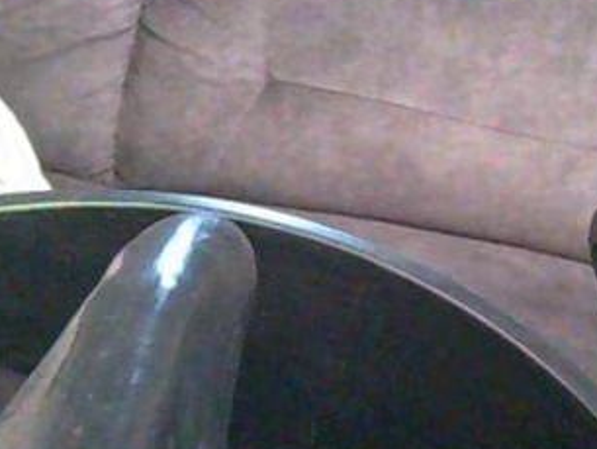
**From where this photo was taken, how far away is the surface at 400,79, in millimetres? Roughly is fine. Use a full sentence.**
In camera coordinates, the surface at 400,79 has a depth of 859 millimetres.

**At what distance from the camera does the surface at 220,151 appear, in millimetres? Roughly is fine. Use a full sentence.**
From the lens, the surface at 220,151 is about 883 millimetres away.

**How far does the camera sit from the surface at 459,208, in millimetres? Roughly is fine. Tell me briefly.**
The surface at 459,208 sits 876 millimetres from the camera.

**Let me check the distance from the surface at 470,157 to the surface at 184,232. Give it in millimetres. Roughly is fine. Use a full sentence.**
The Euclidean distance from the surface at 470,157 to the surface at 184,232 measures 805 millimetres.

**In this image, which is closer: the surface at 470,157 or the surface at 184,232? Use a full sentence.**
In the depth comparison of the surface at 470,157 and the surface at 184,232, the closer one is the surface at 184,232.

